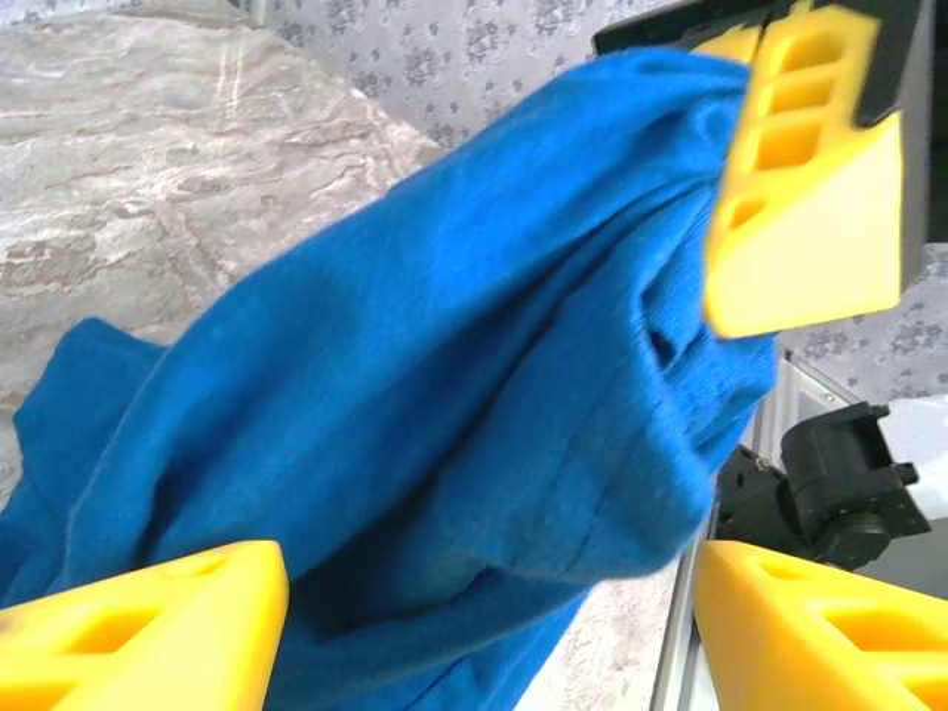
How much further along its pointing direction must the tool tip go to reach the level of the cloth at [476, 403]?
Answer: 1.3 cm
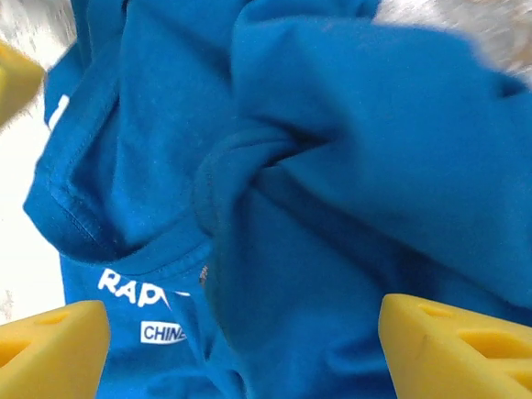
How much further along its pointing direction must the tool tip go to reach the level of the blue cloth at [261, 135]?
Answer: 5.9 cm
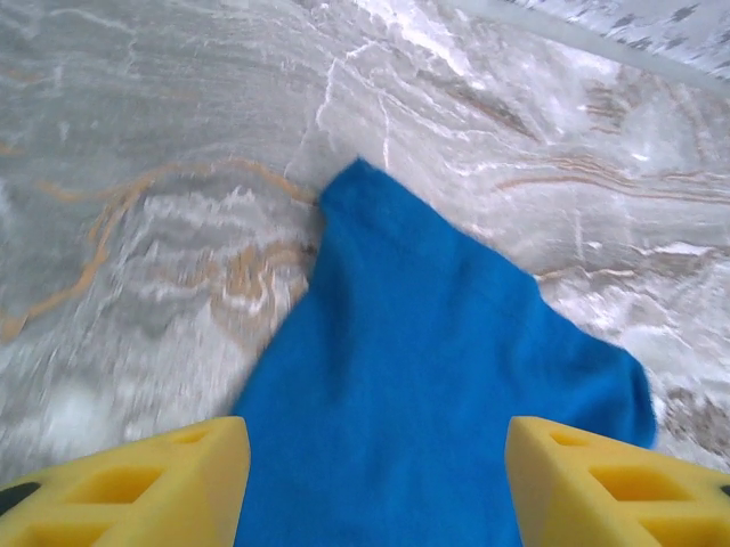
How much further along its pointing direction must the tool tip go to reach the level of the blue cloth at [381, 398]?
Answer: 5.4 cm
